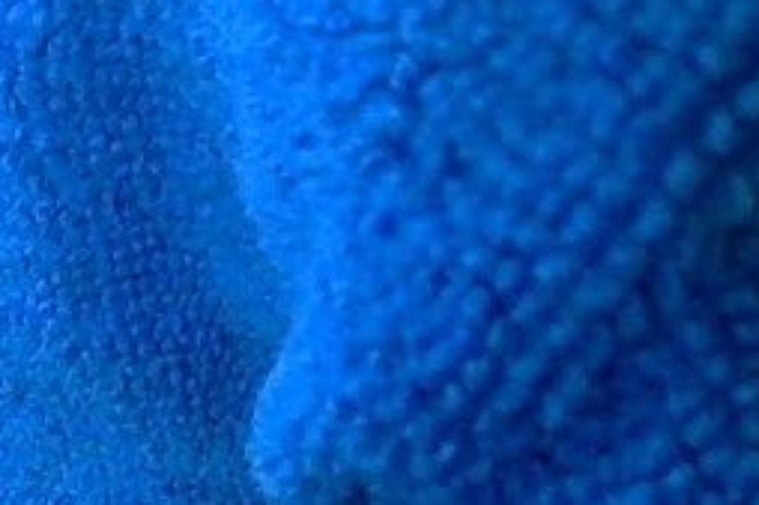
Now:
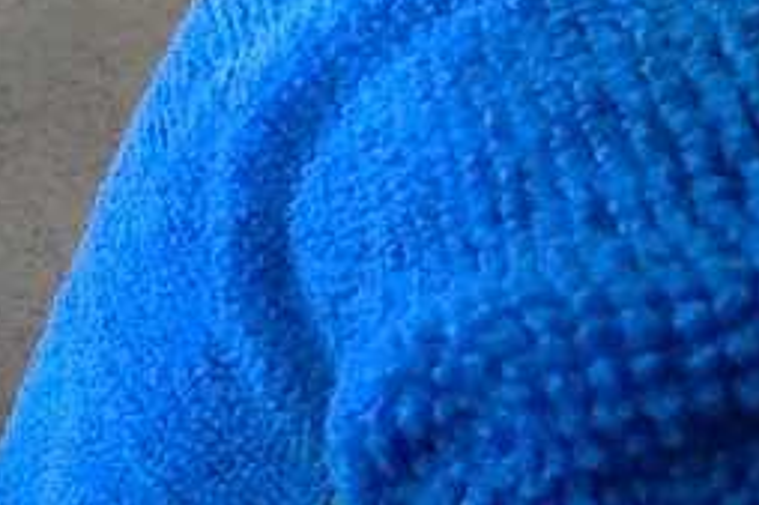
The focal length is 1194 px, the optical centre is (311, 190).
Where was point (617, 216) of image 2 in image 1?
moved
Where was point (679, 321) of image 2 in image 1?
moved
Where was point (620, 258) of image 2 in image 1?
moved
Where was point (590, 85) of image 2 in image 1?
moved
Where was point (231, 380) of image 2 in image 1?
moved
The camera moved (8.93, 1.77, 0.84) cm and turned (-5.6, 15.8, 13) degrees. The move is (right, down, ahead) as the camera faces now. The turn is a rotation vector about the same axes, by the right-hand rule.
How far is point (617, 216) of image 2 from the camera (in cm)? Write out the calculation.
Match in image 1: it moved, so can't triangulate
Estimated depth ~ 6.3 cm
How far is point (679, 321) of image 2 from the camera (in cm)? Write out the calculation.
Match in image 1: it moved, so can't triangulate
Estimated depth ~ 5.9 cm
